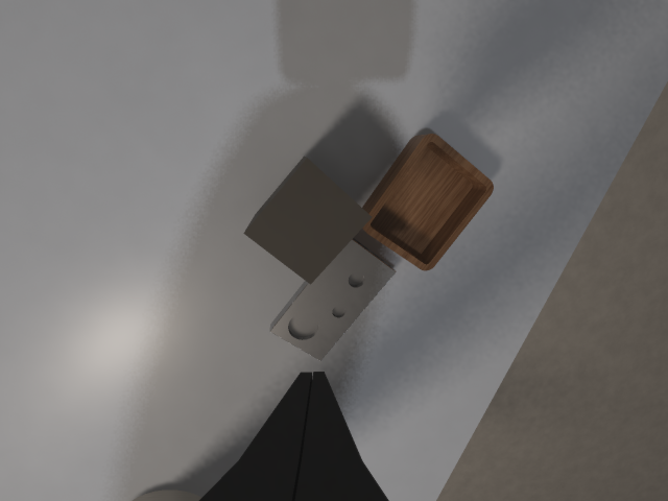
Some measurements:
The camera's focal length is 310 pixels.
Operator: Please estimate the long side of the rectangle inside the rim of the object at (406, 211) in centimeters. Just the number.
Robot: 7
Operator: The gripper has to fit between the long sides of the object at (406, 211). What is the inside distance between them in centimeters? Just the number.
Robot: 5
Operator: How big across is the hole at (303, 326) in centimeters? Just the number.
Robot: 2
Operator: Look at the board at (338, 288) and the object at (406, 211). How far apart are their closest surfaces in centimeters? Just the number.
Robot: 1
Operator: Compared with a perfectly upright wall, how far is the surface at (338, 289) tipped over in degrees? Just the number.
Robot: 90
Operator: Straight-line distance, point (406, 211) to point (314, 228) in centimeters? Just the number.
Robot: 8
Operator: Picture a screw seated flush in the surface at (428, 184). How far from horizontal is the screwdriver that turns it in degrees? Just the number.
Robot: 90
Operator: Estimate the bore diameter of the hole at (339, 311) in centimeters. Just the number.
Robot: 1
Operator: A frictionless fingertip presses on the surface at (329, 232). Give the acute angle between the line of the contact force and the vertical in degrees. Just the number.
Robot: 0
